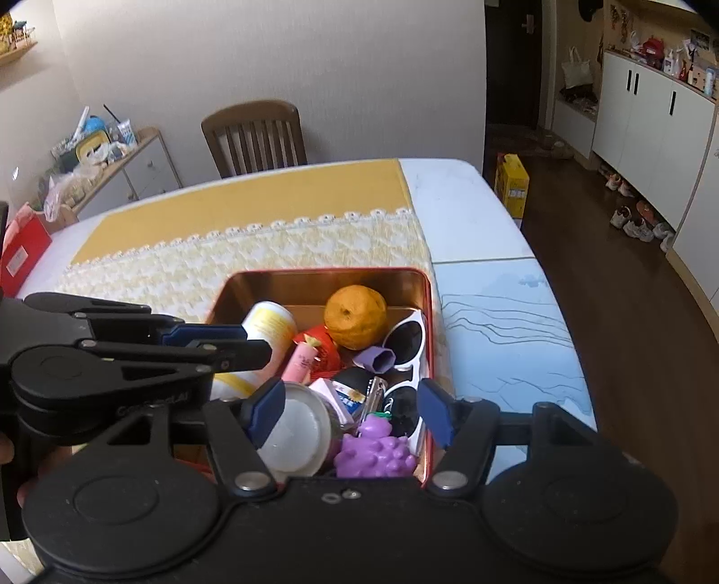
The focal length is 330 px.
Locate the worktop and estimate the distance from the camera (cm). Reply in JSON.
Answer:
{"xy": [503, 324], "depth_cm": 30.1}

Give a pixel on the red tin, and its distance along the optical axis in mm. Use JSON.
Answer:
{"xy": [429, 315], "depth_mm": 241}

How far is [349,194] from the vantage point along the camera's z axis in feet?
1.57

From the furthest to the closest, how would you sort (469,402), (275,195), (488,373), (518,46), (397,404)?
1. (518,46)
2. (275,195)
3. (488,373)
4. (397,404)
5. (469,402)

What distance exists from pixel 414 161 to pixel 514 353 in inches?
15.51

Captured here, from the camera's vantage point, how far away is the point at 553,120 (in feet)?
7.17

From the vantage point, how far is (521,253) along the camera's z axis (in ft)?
1.19

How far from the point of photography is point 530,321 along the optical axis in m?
0.30

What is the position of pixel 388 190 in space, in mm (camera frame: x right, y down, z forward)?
(53, -173, 475)

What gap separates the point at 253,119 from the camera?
1.01 meters

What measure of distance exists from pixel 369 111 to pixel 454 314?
3.430 ft

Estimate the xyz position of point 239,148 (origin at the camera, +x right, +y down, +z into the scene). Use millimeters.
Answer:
(-444, -617, 1153)

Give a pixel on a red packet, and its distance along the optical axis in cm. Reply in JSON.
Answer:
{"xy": [325, 348], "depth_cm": 26.8}

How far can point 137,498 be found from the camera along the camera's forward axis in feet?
0.14

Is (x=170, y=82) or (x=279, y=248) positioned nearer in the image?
(x=279, y=248)

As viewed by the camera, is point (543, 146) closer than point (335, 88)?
No

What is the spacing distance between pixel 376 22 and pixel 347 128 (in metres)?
0.43

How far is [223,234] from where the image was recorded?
460mm

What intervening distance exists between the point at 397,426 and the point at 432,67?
47.12 inches

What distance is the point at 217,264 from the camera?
415mm
